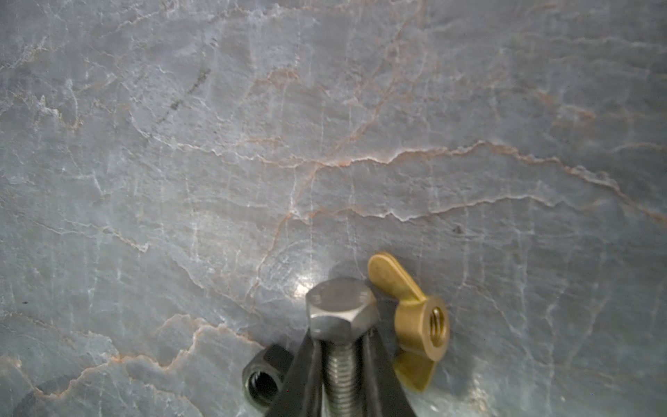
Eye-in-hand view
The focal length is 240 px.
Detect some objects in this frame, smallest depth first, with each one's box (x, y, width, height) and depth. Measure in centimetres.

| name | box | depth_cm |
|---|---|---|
| brass wing nut | [368, 252, 82, 140] | 7.6 |
| dark metal nut | [242, 344, 51, 69] | 10.4 |

